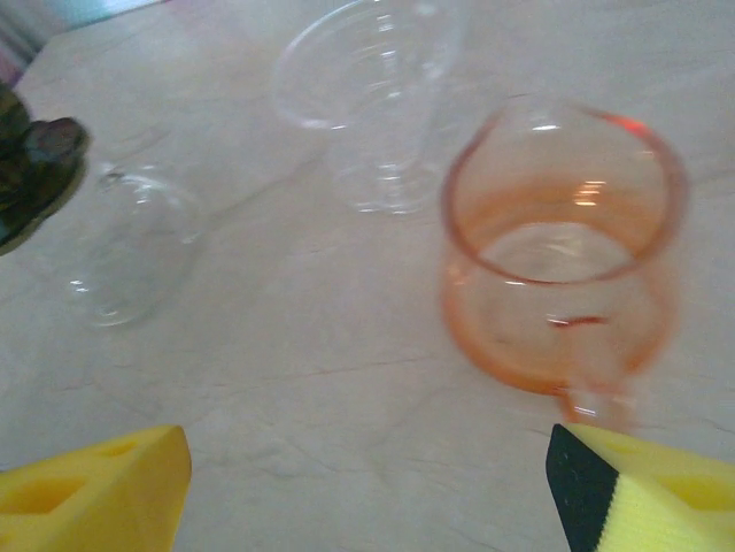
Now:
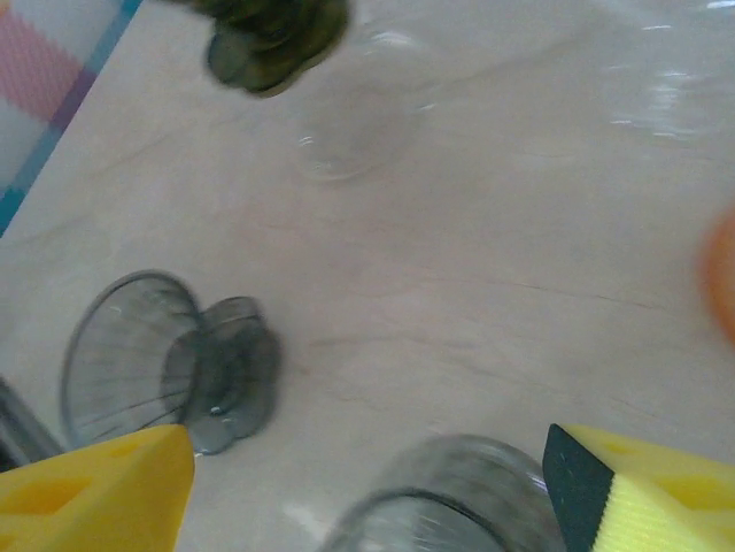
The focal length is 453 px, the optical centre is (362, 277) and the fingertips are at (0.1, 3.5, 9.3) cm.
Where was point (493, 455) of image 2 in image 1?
out of view
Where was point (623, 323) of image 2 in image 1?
[401, 382]
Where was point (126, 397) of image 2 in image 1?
out of view
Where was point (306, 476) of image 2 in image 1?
out of view
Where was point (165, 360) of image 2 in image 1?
out of view
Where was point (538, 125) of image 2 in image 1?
[300, 229]
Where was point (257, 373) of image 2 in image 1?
out of view
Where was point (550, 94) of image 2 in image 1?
[306, 201]
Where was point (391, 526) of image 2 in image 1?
out of view
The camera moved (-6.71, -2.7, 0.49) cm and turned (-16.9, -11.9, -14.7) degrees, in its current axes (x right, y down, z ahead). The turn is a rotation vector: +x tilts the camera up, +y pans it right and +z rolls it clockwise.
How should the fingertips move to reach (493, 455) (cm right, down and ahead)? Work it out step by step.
Match in image 1: out of view, so can't triangulate
Depth by eye ≈ 22.6 cm
Right of the camera = (x - centre x) * depth / focal length = (493 - 362) * 22.6 / 453 = 6.5 cm
Down from the camera = (y - centre y) * depth / focal length = (455 - 277) * 22.6 / 453 = 8.9 cm
From the fingertips = (right, down, depth) - fingertips = (6.5, 8.9, 22.6) - (0.1, 3.5, 9.3) = (6.4, 5.4, 13.3) cm
Would closing now pinch that exact spot? no
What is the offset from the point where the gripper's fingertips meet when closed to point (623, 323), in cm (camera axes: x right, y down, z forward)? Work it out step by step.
Match in image 1: (401, 382)
Lens distortion: small
With the camera's turn undone = (401, 382) rotated by (16.9, 11.9, 14.7) degrees = (485, 267)
Shift in x = 485 - 623 = -138 px
Pixels from centre = 485 - 362 = 123 px
Depth = (focal length * move right - pixels from centre * move ahead) / shift = (453 * (-6.71) - 123 * 0.49) / (-138) = (-3039.63 - 60.27) / (-138) = -3099.9 / (-138) = 22.5 cm
Right of the camera = (x - centre x) * depth / focal length = (623 - 362) * 22.5 / 453 = 13.0 cm
Down from the camera = (y - centre y) * depth / focal length = (323 - 277) * 22.5 / 453 = 2.3 cm
From the fingertips = (right, down, depth) - fingertips = (13.0, 2.3, 22.5) - (0.1, 3.5, 9.3) = (12.9, -1.2, 13.2) cm
Would closing now pinch that exact spot? no
